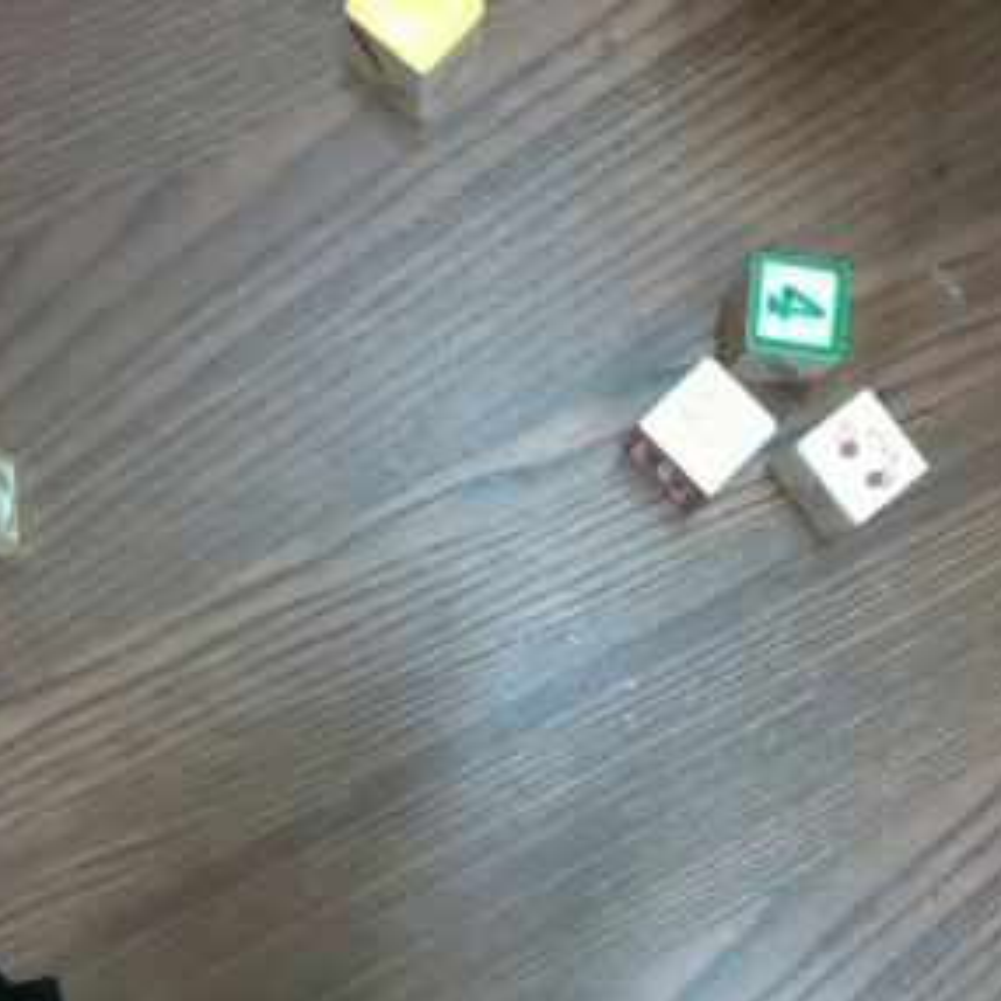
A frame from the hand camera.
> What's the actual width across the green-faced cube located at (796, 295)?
3.6 cm
